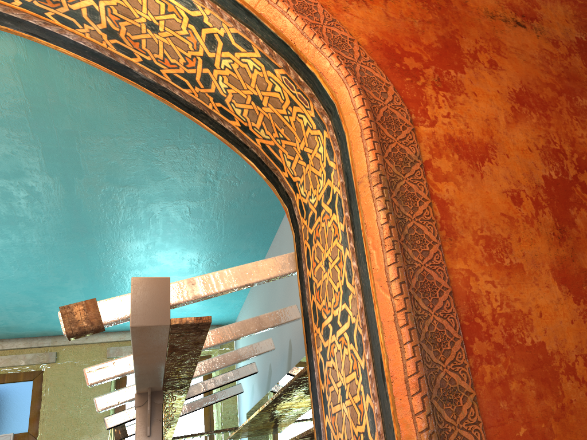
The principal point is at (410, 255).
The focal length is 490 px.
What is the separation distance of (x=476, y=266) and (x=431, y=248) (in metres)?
0.25

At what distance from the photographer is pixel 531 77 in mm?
3189

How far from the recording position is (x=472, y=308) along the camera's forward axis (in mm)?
2194

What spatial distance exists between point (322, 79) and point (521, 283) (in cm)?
143

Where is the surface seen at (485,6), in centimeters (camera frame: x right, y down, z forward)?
(47, -167, 329)

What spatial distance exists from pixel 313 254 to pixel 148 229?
145 inches

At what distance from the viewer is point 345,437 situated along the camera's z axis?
2.33 metres

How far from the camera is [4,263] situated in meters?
5.61

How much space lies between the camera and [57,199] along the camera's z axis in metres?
4.73

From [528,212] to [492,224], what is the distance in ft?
0.89

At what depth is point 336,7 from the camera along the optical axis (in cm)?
265

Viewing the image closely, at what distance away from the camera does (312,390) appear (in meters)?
2.83

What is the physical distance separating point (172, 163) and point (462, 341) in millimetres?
3725

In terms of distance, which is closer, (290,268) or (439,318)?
(439,318)

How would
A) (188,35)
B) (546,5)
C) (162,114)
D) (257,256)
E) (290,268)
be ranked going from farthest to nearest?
(257,256), (162,114), (546,5), (290,268), (188,35)

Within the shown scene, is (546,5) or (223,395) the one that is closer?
(546,5)

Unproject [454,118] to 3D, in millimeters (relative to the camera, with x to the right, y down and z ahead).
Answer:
(224, -752, 2687)

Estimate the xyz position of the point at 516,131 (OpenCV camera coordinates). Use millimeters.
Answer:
(606, -728, 2877)

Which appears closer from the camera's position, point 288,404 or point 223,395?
point 288,404

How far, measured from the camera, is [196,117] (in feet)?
10.7

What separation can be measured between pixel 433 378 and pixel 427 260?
525 millimetres

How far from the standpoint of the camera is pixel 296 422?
202 inches

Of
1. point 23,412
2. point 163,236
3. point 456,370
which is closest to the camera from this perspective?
point 456,370
